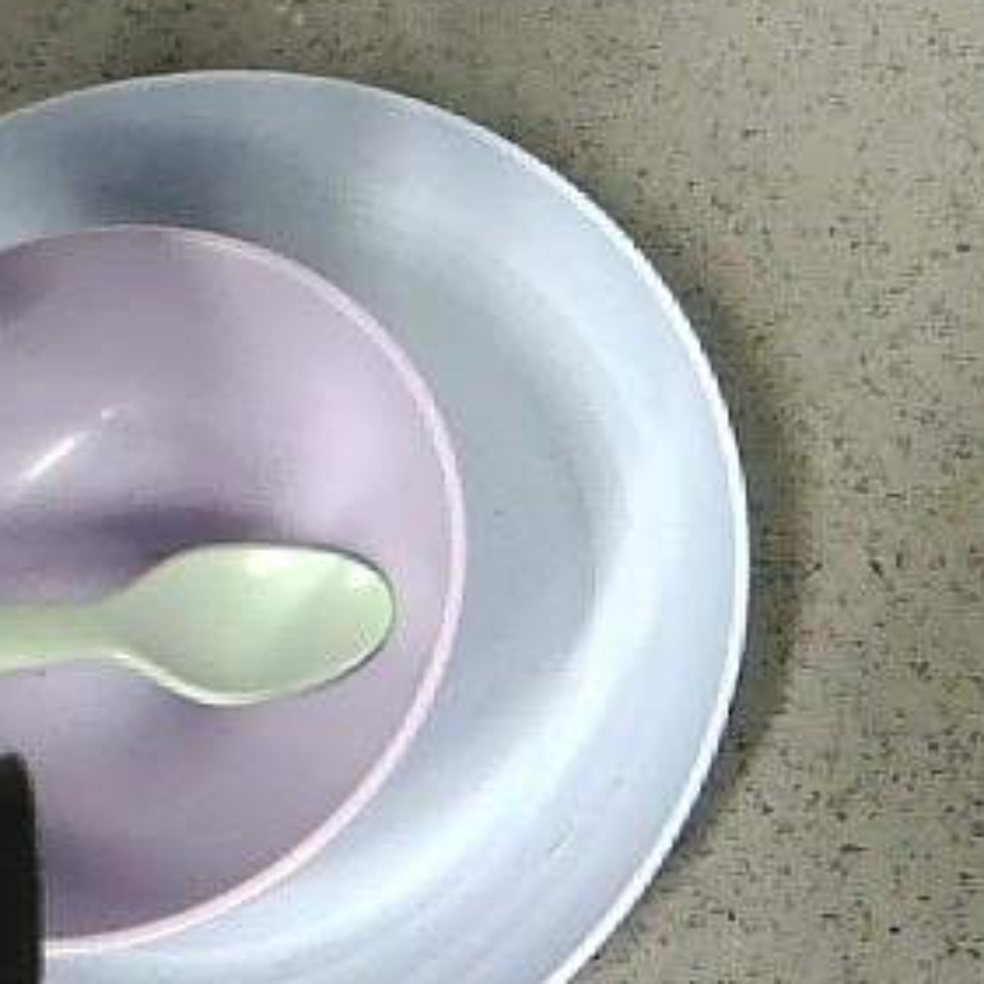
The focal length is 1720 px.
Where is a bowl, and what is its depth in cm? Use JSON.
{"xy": [131, 397], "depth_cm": 36.0}
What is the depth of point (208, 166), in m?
0.387
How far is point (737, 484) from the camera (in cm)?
33.2
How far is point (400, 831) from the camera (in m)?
0.328
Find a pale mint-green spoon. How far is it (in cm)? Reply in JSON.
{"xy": [232, 625], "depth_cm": 33.9}
